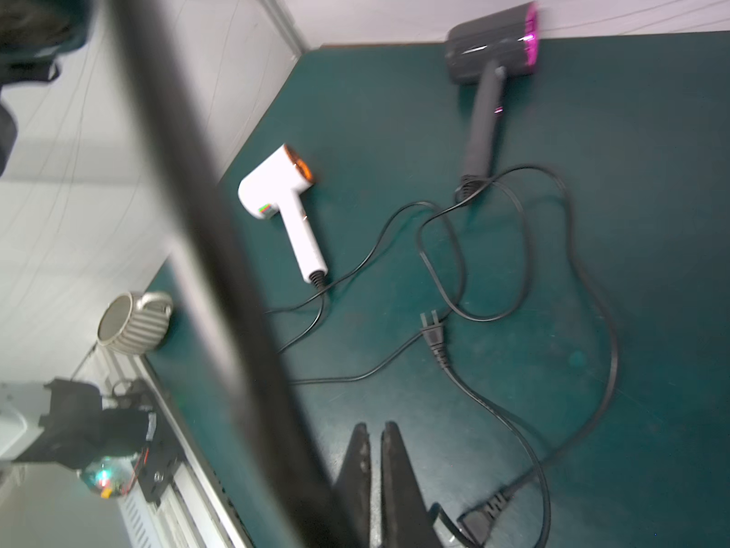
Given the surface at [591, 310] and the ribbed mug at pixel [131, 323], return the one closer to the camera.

The surface at [591, 310] is closer to the camera.

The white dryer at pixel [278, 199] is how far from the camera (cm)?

It's 45.7 cm away.

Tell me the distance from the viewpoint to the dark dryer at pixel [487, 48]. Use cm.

About 38.7 cm.

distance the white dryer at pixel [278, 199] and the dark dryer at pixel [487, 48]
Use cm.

roughly 33.8 cm

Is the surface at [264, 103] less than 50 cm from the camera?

No.

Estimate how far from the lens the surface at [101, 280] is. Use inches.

I'd say 24.3 in.

